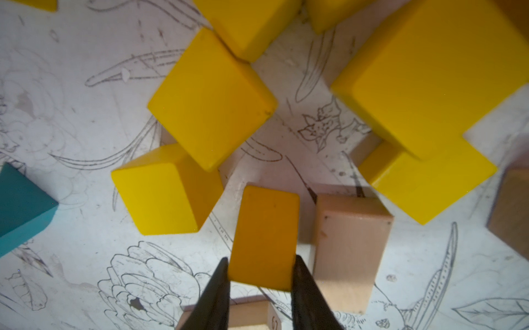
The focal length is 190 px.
### Could you tell me the side and height adjustment to line the gripper up with the yellow block at <212, 103>?
Left: 1.5 cm, then up: 7.7 cm

### camera to the yellow block at <212, 103> distance pls
5.7 cm

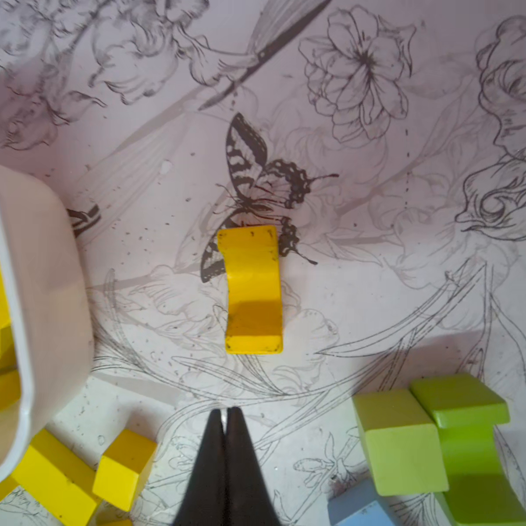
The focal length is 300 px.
### Could you tell me the side and height adjustment to line the gripper up with the yellow arch block at <247, 245>?
Right: 1.0 cm, then up: 2.8 cm

### camera to the yellow arch block at <247, 245> distance pls
14.5 cm

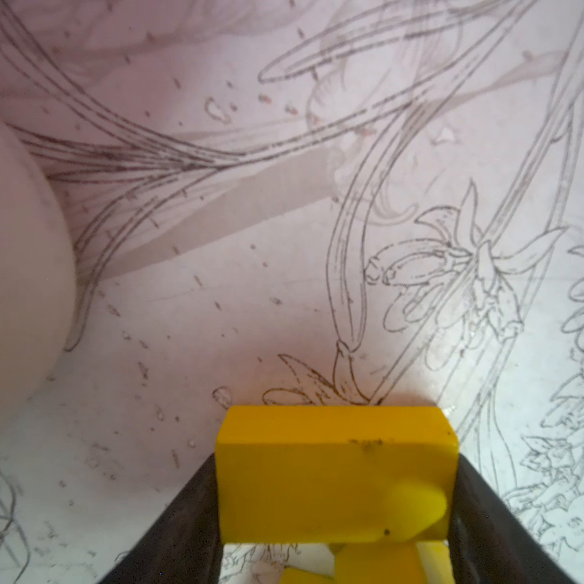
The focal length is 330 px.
### camera to the yellow block at <325, 473> distance pls
8.1 cm

